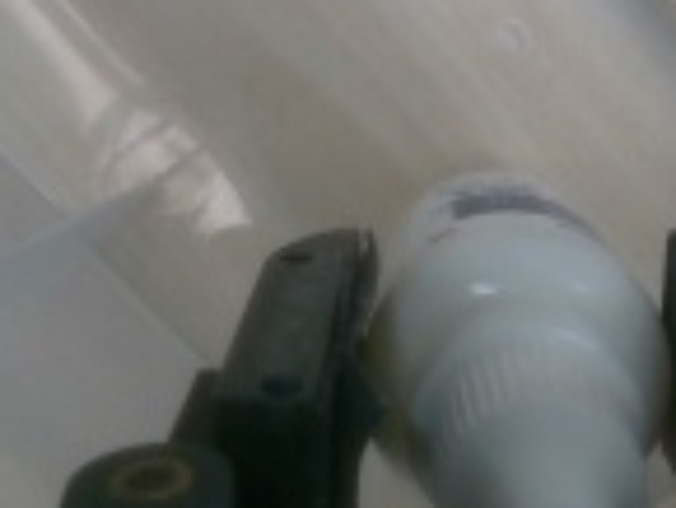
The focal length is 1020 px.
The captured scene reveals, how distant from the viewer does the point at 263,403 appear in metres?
0.073

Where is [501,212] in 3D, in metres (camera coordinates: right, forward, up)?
(0.017, 0.102, 0.004)

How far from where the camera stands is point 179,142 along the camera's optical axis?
15.9cm

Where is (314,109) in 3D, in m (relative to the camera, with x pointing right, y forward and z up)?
(-0.003, 0.156, 0.022)

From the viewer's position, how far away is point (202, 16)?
15.4 cm

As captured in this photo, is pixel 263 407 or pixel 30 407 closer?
pixel 263 407

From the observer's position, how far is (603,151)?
0.155m

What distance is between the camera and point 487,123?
0.509ft

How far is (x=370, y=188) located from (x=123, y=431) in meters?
0.058

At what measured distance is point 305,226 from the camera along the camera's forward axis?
0.528 feet

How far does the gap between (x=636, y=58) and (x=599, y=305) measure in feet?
0.255

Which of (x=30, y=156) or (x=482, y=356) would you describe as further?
(x=30, y=156)

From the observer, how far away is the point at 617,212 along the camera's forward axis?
0.158m

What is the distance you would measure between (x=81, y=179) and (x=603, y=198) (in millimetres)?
82

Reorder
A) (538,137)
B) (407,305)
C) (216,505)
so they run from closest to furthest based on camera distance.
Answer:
(216,505) < (407,305) < (538,137)

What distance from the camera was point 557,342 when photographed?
0.262ft

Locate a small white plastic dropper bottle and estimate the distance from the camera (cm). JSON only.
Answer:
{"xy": [515, 384], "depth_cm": 7.6}
